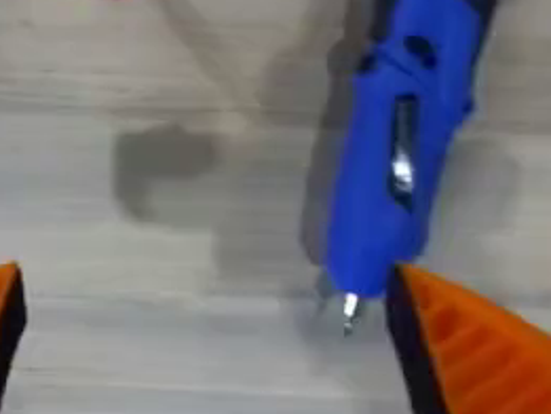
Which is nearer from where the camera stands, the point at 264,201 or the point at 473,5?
the point at 473,5

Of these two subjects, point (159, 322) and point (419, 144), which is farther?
point (159, 322)

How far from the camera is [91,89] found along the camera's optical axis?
372 mm

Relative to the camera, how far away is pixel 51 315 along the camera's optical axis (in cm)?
40.0

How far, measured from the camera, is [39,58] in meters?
0.367

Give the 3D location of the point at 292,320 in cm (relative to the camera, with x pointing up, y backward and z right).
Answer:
(-6.0, -40.8, 0.8)

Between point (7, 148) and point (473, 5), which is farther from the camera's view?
point (7, 148)

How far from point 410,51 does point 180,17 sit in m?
0.108

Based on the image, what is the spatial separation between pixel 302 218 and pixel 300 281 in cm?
3.4

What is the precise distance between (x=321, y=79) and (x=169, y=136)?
0.078m

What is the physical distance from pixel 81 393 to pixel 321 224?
0.527 feet

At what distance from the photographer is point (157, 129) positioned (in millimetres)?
379

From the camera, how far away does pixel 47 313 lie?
1.309ft

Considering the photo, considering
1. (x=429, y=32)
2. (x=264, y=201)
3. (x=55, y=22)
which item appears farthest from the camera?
(x=264, y=201)

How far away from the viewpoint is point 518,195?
39.9cm

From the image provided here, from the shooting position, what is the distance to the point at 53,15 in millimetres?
363

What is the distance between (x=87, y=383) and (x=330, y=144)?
0.182 metres

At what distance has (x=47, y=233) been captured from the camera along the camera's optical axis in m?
0.388

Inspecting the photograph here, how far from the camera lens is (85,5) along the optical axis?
0.363 meters

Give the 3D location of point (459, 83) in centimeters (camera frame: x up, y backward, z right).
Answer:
(5.3, -34.5, 7.8)

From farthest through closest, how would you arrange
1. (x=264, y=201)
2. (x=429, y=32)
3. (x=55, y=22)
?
(x=264, y=201), (x=55, y=22), (x=429, y=32)

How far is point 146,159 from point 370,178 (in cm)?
11.2

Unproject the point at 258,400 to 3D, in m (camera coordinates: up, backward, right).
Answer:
(-0.106, -0.419, -0.010)
